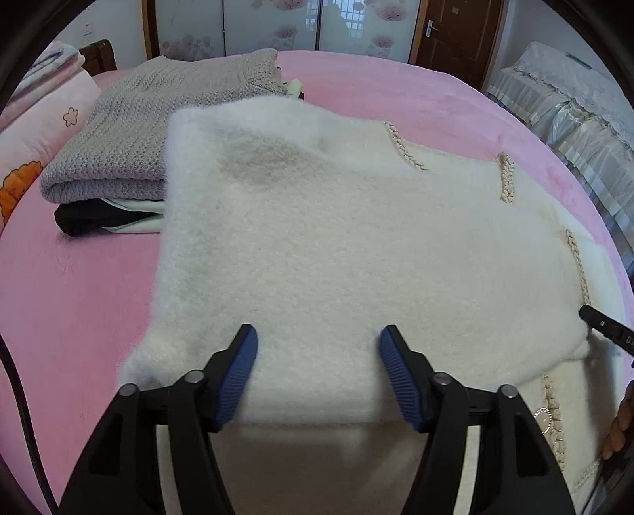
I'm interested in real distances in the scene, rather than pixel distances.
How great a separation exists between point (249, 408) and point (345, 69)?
836mm

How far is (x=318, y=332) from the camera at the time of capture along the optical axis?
4.67 inches

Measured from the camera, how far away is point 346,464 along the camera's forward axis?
8.8 centimetres

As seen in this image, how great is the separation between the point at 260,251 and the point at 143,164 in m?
0.127

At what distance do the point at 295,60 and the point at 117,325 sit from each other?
3.052ft

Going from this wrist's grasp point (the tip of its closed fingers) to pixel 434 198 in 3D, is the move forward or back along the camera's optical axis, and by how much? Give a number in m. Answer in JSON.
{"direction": "forward", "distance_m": 0.043}

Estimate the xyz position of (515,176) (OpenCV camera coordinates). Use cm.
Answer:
(26.8, -12.3, 22.7)

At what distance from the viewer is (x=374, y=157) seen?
209mm

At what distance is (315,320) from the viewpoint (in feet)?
0.398

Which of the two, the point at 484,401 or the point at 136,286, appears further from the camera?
the point at 136,286

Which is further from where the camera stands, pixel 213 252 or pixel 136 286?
pixel 136 286

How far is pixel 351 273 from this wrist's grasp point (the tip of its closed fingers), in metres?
0.039

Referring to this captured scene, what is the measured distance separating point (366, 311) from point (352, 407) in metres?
0.051

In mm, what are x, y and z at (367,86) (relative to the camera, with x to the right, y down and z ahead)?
(121, -416, 435)

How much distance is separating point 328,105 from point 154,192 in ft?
1.006

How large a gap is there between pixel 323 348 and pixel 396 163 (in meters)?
0.189

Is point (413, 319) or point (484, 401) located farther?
point (413, 319)

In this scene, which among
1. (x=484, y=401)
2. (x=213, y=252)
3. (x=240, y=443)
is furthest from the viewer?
(x=213, y=252)

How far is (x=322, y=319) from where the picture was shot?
0.400 feet

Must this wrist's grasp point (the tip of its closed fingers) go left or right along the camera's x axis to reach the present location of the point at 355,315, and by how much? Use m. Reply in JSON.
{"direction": "right", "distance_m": 0.021}

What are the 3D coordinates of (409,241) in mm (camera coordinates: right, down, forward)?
(62, -19, 151)

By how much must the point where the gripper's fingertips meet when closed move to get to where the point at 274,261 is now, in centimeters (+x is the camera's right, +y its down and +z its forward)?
(-2.2, -3.9, 0.2)

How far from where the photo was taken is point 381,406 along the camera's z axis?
0.102 meters

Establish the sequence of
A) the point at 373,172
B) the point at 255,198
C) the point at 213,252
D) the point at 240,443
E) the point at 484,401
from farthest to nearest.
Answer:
the point at 373,172, the point at 255,198, the point at 213,252, the point at 240,443, the point at 484,401

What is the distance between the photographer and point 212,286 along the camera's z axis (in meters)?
0.116

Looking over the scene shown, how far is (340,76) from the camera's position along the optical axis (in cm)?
48.7

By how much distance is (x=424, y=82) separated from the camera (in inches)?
23.24
